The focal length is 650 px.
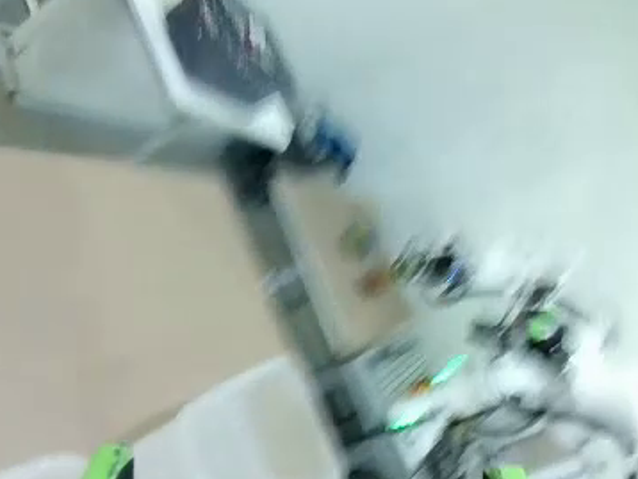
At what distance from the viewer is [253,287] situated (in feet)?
3.722

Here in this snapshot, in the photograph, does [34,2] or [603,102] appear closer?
[34,2]

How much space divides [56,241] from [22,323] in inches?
5.29

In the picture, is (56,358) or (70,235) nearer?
(56,358)

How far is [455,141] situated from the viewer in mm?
3558

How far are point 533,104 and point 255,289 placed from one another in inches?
108.60

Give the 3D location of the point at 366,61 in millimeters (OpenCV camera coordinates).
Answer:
(278, -1029, 3633)

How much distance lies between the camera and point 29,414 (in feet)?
1.839

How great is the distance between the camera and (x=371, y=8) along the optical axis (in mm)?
3386

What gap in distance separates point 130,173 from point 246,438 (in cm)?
42.7

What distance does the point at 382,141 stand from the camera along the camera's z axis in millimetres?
3688

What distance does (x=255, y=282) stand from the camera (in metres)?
1.150

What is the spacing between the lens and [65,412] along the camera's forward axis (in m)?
0.605

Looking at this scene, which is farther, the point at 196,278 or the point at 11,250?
the point at 196,278

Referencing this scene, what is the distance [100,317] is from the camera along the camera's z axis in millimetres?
725

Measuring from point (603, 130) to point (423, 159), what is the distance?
1031 mm

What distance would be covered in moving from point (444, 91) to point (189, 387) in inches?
120.73

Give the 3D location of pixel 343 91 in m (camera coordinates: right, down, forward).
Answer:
(0.147, -0.874, 3.754)

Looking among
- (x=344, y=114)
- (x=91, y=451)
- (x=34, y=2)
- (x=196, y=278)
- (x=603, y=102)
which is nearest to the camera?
(x=91, y=451)

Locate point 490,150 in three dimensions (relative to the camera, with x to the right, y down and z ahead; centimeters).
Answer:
(95.4, -50.4, 349.5)

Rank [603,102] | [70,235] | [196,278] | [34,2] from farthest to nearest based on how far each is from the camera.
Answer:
[603,102] → [34,2] → [196,278] → [70,235]

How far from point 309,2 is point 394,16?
0.481 m

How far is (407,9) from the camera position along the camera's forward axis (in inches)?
134.41
